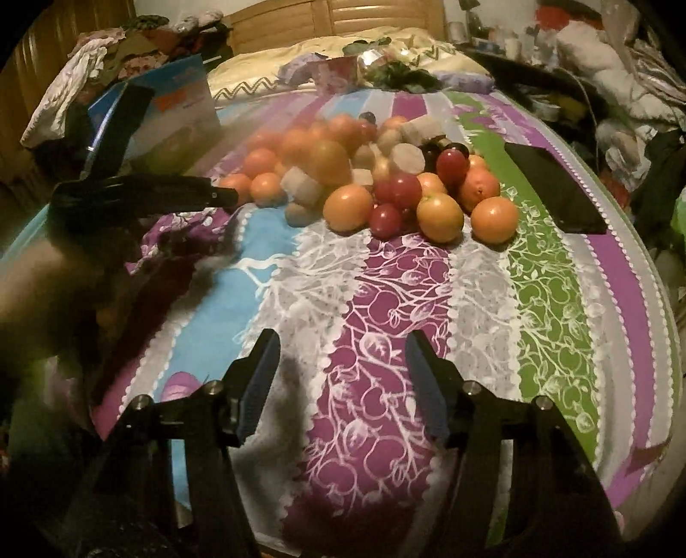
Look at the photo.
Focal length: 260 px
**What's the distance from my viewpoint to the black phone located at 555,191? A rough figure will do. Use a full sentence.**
The range from the camera to the black phone located at 555,191 is 20 cm.

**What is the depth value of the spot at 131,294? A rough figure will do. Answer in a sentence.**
The distance between the camera and the spot at 131,294 comes out to 19 cm.

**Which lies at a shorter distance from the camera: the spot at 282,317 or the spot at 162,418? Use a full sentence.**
The spot at 282,317 and the spot at 162,418 differ in depth, and the closer of them is the spot at 162,418.

